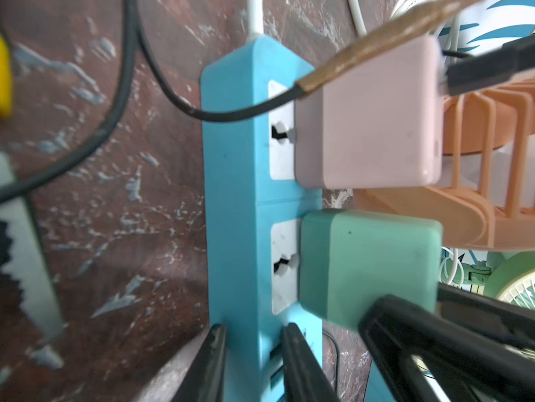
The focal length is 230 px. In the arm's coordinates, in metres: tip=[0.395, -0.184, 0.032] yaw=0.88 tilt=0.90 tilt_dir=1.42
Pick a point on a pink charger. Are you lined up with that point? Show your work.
Pink charger: at (369, 123)
Spot straight below the gripper: (252, 332)
Error right in the picture ≈ 0.012 m
Error up in the picture ≈ 0.075 m
Picture right, in the arm's axes = (cos(yaw), sin(yaw)) = (cos(0.88), sin(0.88)) = (0.637, 0.771)
Picture up, in the arm's axes = (-sin(yaw), cos(yaw)) = (-0.771, 0.637)
Move = error right * picture right + error up * picture up = 0.012 * (0.637, 0.771) + 0.075 * (-0.771, 0.637) = (-0.050, 0.057) m
Goal = tip + move = (0.395, -0.184) + (-0.050, 0.057) = (0.345, -0.127) m
Length of the move = sqrt((-0.050)^2 + 0.057^2) = 0.076 m
Lined up (within 0.02 m)? 0.076 >= 0.02, so no
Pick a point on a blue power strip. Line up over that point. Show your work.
Blue power strip: at (249, 201)
Spot straight below the gripper: (252, 332)
Error right in the picture ≈ -0.008 m
Error up in the picture ≈ 0.052 m
Picture right, in the arm's axes = (cos(yaw), sin(yaw)) = (cos(0.88), sin(0.88)) = (0.637, 0.771)
Picture up, in the arm's axes = (-sin(yaw), cos(yaw)) = (-0.771, 0.637)
Move = error right * picture right + error up * picture up = -0.008 * (0.637, 0.771) + 0.052 * (-0.771, 0.637) = (-0.045, 0.027) m
Goal = tip + move = (0.395, -0.184) + (-0.045, 0.027) = (0.350, -0.157) m
Length of the move = sqrt((-0.045)^2 + 0.027^2) = 0.052 m
Lined up to begin with (within 0.02 m)? 0.052 >= 0.02, so no
